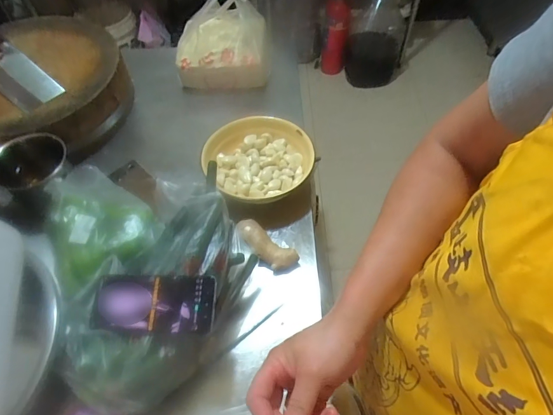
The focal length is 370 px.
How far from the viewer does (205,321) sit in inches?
17.57

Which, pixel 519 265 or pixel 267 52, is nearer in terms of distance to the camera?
pixel 519 265

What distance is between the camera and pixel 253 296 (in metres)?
0.60

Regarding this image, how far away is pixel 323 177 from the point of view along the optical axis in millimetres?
1900

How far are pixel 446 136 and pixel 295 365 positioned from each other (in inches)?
10.01

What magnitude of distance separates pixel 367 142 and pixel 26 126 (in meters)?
1.65

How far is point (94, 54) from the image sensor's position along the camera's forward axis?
817 mm

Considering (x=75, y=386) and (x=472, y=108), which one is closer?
(x=472, y=108)

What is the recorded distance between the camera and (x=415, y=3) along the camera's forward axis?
1875mm

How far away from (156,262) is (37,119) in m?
0.41

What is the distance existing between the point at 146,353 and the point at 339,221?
1216mm

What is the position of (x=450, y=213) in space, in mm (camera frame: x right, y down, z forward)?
(166, 6, 359)

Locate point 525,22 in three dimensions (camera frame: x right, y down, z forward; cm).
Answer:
(134.5, -99.7, 211.0)

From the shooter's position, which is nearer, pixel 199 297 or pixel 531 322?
pixel 531 322

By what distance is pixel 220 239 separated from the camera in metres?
0.53

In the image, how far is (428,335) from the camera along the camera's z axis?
29.2cm

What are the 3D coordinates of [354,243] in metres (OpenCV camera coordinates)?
(0.325, 0.152, 1.556)

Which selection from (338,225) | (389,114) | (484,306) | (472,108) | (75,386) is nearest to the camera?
(484,306)

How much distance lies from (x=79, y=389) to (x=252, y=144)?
0.51 meters

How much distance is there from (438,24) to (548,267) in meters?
2.58

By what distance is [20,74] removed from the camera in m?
0.76

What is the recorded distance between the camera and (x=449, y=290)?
10.61 inches

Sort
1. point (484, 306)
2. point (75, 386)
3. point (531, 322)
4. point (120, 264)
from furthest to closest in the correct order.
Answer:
point (120, 264)
point (75, 386)
point (484, 306)
point (531, 322)
